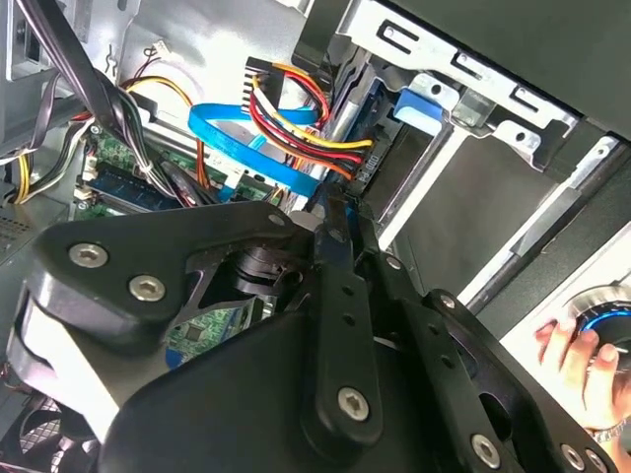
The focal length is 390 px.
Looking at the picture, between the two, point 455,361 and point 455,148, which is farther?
point 455,148

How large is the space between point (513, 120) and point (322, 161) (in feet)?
0.225

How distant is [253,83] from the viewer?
153 mm

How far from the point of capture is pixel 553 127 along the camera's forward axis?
0.424 feet

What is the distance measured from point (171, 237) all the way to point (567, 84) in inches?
4.67

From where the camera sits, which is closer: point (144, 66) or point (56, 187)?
point (144, 66)

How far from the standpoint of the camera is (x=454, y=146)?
145mm

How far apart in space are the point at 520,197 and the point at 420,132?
0.071m

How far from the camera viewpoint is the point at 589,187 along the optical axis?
134 mm

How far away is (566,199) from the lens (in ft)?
0.456

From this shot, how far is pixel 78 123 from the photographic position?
279 millimetres

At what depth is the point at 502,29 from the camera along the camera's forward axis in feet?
0.352

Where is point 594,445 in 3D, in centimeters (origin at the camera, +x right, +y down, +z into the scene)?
(6.1, 4.6, 8.4)

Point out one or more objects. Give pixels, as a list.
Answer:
- blue cable (252, 149)

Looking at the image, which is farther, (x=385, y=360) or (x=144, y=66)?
(x=144, y=66)

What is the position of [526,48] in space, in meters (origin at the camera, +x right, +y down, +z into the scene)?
(0.060, -0.053, 0.110)

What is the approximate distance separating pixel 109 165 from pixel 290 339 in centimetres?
28.5

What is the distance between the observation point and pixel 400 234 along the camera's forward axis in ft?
1.009
